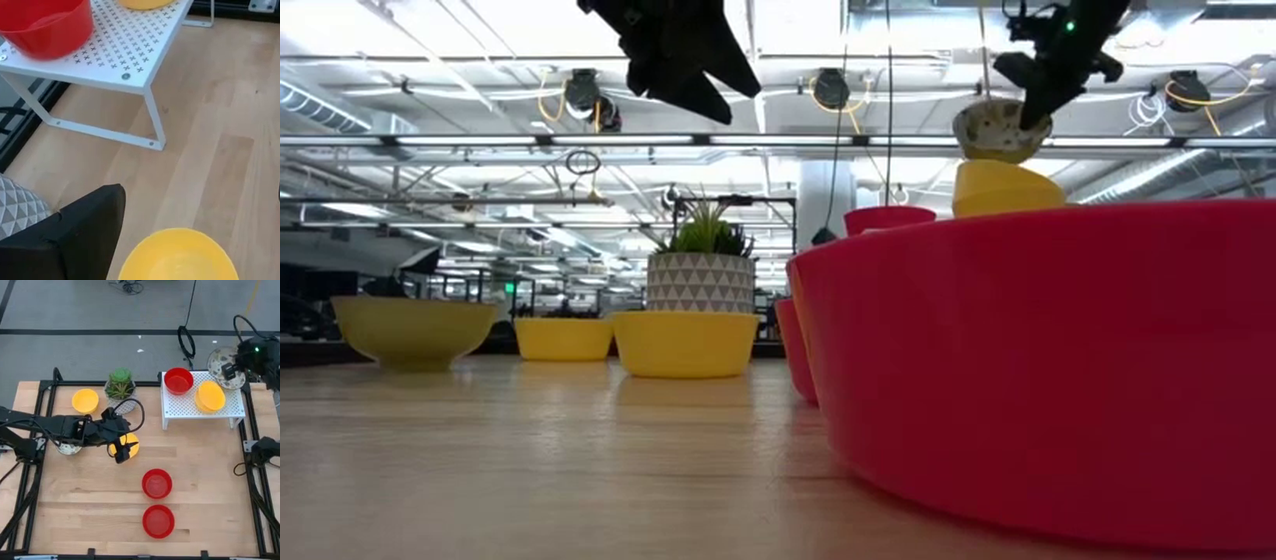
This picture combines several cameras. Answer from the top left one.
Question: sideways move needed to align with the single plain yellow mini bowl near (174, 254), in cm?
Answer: Just about 1.3 cm left.

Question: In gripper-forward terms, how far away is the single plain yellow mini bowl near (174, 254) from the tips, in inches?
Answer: 5.0 in from the fingertips.

